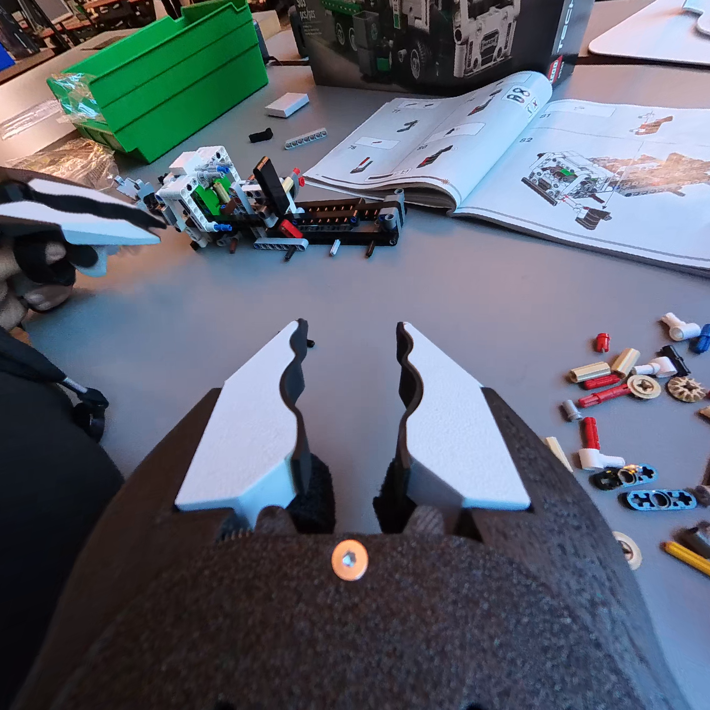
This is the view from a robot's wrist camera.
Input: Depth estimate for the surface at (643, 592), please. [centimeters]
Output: About 11.2 centimeters from the camera.
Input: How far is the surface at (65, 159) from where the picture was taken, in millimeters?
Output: Close to 493 millimeters.
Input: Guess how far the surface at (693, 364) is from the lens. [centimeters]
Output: 14.8 centimeters from the camera.
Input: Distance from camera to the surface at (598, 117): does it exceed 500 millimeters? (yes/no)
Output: no
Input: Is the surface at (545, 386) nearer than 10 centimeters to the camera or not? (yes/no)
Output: no
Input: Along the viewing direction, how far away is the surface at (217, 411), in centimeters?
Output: I'd say 8.4 centimeters.
